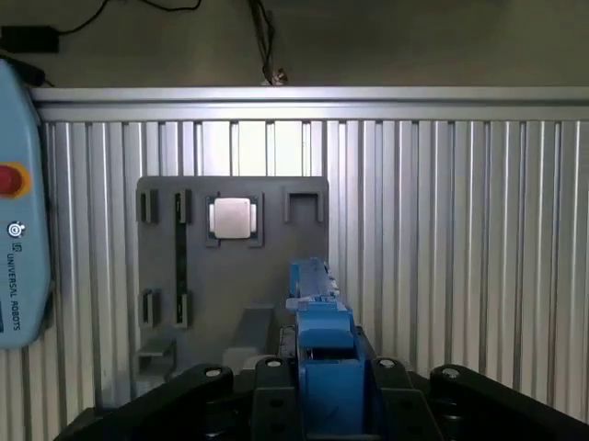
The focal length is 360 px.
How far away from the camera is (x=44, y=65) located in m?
1.194

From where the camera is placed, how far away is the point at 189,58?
1.205m

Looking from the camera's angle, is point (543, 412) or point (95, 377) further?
point (95, 377)

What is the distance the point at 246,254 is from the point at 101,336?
0.617 feet

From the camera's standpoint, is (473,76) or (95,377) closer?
(95,377)

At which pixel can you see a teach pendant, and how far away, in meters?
(18, 211), 0.360 meters

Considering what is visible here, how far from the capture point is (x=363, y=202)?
15.71 inches

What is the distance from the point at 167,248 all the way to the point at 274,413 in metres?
0.336

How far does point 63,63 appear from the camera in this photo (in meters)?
1.196

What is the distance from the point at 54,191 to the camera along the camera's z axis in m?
0.394

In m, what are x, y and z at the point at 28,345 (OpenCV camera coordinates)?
(-0.298, 0.137, 0.402)

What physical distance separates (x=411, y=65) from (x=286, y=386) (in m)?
1.317

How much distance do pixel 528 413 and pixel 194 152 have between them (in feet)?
1.218

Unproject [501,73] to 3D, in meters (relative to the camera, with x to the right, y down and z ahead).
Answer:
(0.705, -0.517, 1.219)

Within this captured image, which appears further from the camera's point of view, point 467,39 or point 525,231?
point 467,39

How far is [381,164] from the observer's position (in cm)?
39.9

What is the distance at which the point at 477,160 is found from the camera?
399 mm

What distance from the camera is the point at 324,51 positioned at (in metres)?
1.205
